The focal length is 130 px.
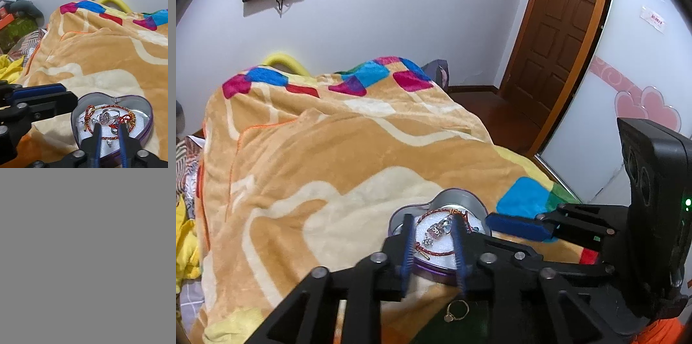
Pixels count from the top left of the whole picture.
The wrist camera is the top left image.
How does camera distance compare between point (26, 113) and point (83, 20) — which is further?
point (83, 20)

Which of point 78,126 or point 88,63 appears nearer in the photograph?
point 78,126

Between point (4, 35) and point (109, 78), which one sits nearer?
point (109, 78)

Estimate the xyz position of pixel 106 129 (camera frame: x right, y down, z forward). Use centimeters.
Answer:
(2.6, 5.3, 15.0)

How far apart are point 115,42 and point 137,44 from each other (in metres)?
0.047

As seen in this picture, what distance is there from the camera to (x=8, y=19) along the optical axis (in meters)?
1.243

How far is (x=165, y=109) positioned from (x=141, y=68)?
0.290 ft

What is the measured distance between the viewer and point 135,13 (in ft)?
2.072

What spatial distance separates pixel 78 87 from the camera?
24.2 centimetres

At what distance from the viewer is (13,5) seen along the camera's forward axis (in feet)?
4.098

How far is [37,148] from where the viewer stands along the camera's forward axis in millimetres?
171

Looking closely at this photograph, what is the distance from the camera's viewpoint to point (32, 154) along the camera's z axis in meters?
0.166

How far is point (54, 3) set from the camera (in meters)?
1.403

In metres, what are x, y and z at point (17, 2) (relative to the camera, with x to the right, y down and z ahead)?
(-0.855, -0.985, 1.268)

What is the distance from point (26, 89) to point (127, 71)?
0.553 ft

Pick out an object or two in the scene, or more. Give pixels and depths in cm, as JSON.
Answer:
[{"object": "heart-shaped tin", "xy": [140, 103], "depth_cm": 15.2}, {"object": "orange patterned blanket", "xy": [155, 64], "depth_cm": 21.5}]

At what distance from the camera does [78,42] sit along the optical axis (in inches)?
12.38

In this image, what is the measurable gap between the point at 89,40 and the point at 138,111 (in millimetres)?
205
